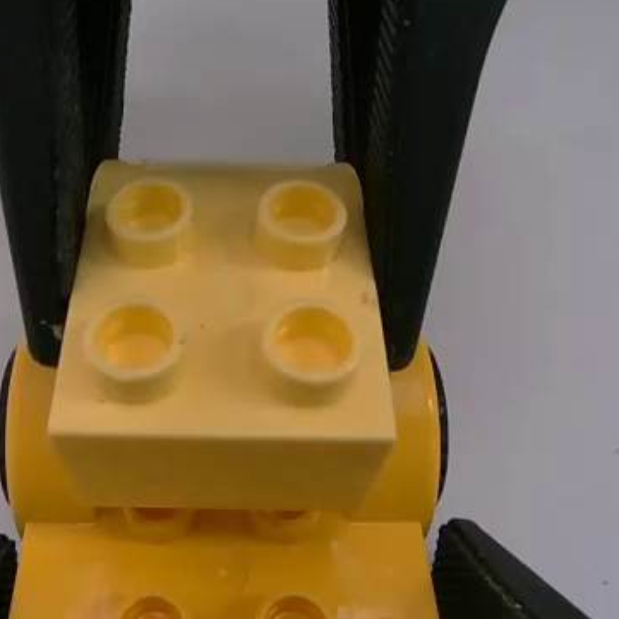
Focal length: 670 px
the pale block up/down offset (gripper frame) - Up by 43 mm
